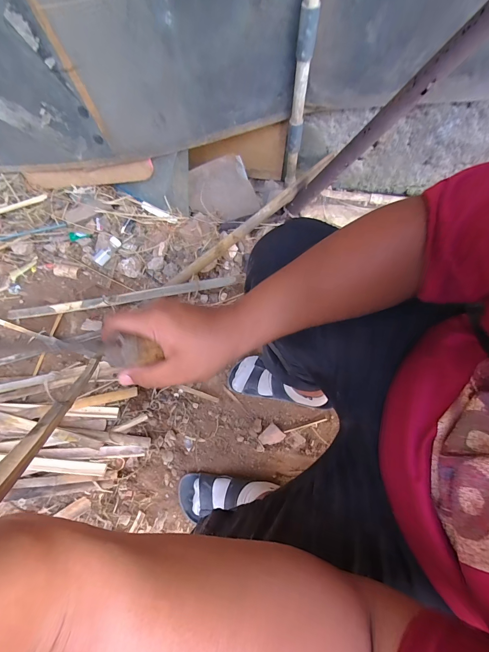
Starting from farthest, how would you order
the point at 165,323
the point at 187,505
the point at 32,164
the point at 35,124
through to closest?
1. the point at 32,164
2. the point at 35,124
3. the point at 187,505
4. the point at 165,323

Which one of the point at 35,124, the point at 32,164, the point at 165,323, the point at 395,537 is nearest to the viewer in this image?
the point at 165,323

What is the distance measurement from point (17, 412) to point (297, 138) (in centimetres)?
97.5

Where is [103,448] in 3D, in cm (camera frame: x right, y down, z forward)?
(-33.6, 29.2, 69.2)

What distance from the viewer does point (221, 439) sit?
708 mm

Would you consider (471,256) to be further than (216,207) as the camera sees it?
No

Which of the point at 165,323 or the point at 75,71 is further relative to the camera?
the point at 75,71

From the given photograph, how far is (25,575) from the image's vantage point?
3.95 inches

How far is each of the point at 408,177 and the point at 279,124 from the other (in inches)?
15.32

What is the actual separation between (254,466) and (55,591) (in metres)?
0.636

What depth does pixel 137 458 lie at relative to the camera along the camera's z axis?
2.276ft

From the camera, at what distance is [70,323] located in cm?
82.8

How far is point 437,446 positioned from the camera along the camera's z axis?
26.2cm

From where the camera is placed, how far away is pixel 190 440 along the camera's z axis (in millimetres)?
701

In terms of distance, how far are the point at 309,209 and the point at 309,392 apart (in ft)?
1.827

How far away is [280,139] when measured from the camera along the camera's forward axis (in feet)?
2.589

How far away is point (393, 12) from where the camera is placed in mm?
543

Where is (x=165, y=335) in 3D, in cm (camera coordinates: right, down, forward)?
(-6.9, 0.9, 25.8)

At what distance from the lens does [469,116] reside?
678 mm

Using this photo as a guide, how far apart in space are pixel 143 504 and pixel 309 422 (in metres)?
0.429

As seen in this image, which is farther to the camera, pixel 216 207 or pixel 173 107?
pixel 216 207

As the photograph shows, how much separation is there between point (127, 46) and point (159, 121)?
0.139 metres

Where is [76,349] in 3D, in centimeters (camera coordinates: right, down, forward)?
(-45.4, 6.5, 79.4)
